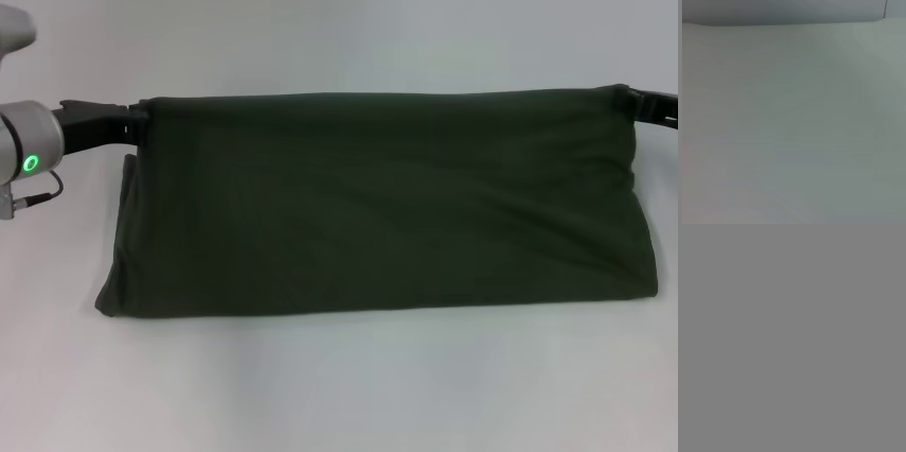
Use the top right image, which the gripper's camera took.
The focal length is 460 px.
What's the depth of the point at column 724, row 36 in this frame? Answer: roughly 0.755 metres
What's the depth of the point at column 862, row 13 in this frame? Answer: roughly 0.875 metres
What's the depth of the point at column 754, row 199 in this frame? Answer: roughly 0.405 metres
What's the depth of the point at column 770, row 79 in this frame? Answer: roughly 0.625 metres
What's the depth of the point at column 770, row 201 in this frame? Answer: roughly 0.405 metres
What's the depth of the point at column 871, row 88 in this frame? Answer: roughly 0.624 metres
